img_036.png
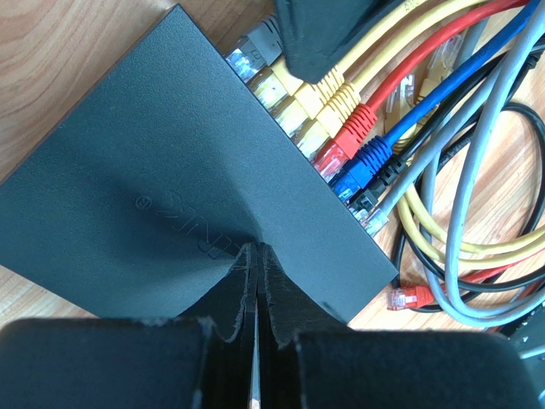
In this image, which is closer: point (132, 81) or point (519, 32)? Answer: point (132, 81)
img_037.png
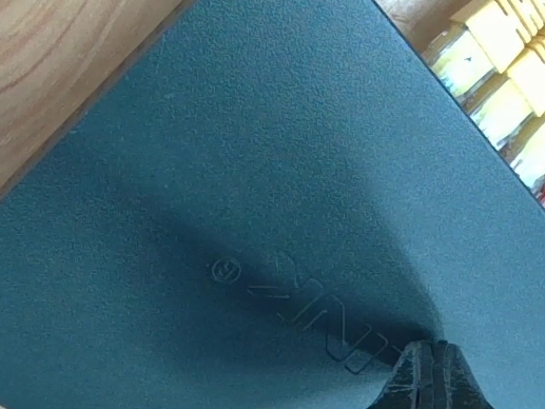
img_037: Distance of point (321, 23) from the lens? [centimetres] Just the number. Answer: 12.3
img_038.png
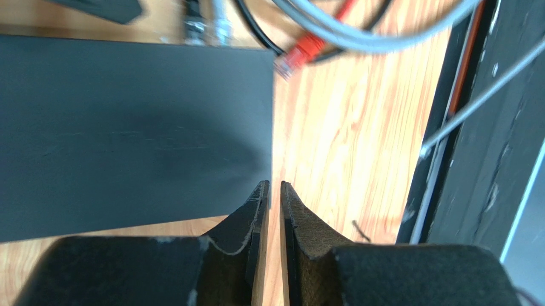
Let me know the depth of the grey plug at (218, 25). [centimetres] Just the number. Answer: 16.5
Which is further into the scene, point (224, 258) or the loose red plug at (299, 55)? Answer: loose red plug at (299, 55)
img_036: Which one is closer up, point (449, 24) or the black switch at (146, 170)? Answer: black switch at (146, 170)
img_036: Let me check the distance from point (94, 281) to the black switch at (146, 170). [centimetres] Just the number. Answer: 4.6
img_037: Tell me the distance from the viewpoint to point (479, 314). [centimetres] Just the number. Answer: 14.5
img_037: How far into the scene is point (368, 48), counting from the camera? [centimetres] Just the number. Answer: 12.5
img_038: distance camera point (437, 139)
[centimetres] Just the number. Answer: 24.7
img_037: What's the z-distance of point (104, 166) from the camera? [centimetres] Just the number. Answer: 12.5
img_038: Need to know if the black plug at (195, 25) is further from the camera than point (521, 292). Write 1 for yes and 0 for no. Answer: 0
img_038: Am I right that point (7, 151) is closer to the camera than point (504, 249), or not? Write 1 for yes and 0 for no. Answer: 1
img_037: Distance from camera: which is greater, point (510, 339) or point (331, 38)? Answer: point (510, 339)
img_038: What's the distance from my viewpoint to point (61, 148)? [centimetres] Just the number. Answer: 13.5
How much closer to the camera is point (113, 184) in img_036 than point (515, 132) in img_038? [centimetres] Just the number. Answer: 14.9
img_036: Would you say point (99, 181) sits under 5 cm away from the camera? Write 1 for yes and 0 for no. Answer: 0
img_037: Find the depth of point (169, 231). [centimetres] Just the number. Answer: 13.0
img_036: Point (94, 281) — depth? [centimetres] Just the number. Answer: 13.1
